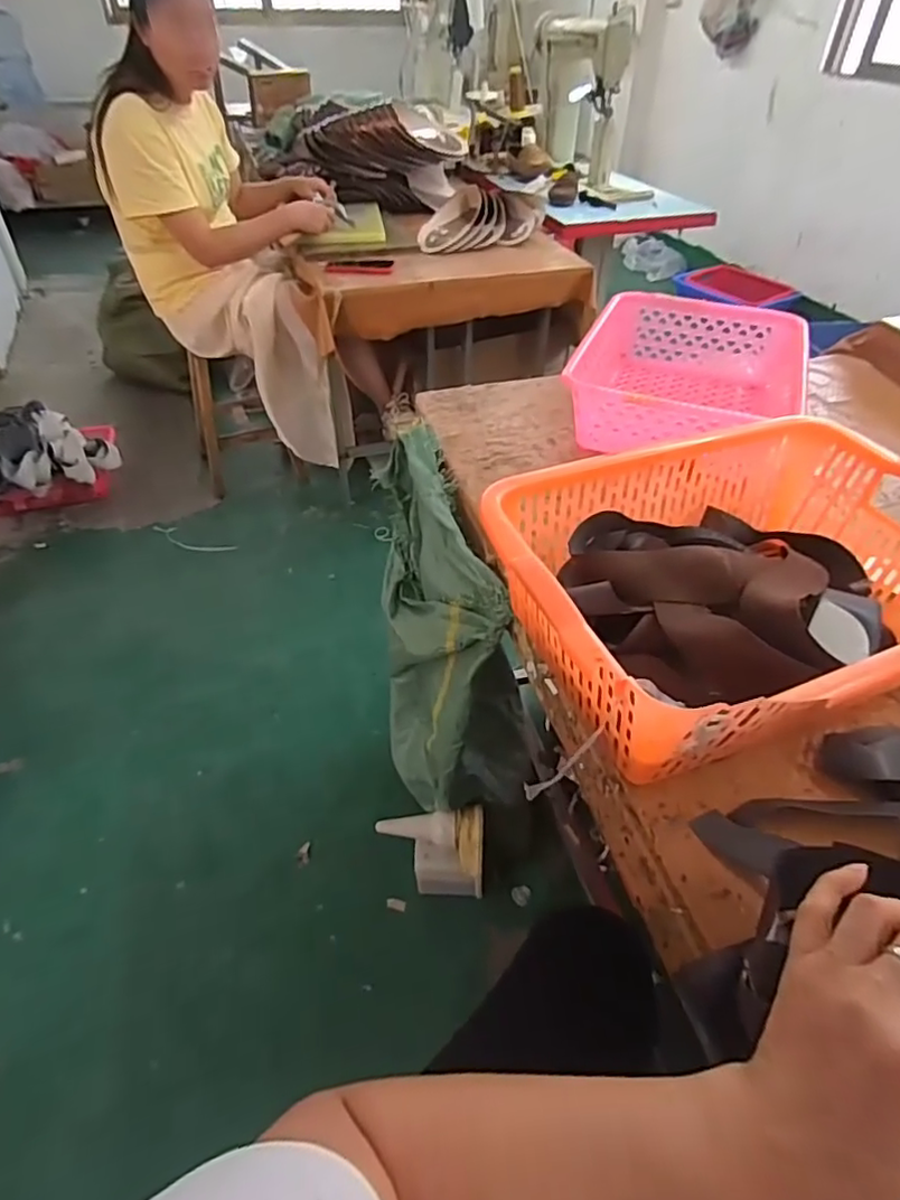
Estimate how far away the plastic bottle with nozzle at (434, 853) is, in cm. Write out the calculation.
Edges: (375, 830), (484, 830)
True span ~ 19.5 cm
Span in pixels = 484 - 375 = 109 px
Focal length ~ 630 px
Distance from the camera = focal length * true span / span in pixels = 630 * 19.5 / 109 = 112.7 cm
